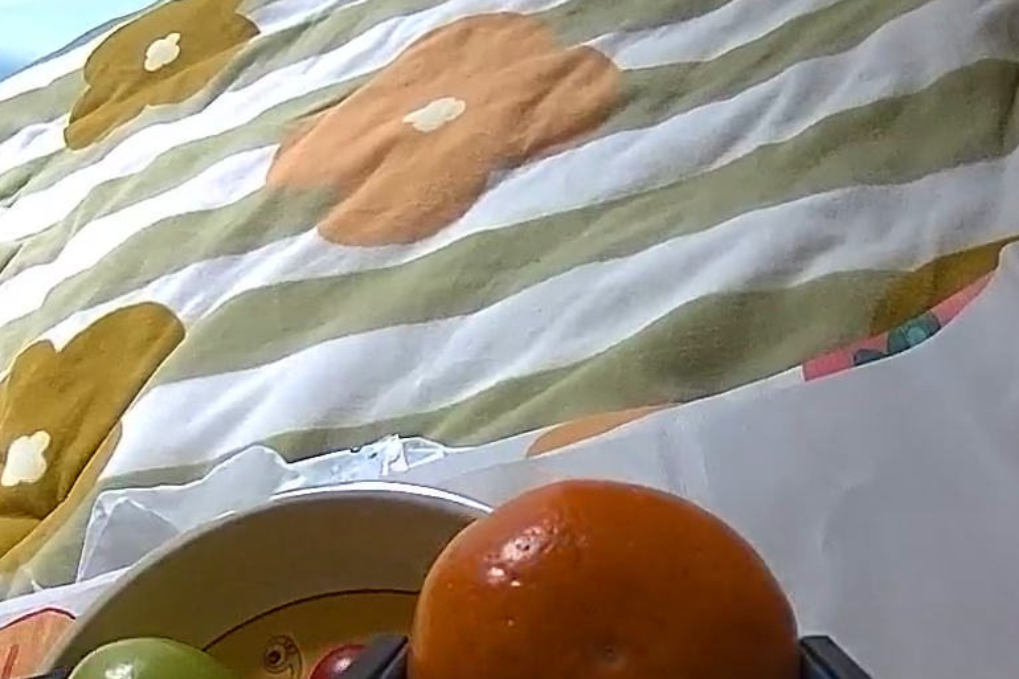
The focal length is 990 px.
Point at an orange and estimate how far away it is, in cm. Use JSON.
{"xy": [601, 649], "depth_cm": 11.7}
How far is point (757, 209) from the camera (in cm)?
59.3
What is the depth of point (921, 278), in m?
0.528
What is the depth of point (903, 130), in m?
0.597
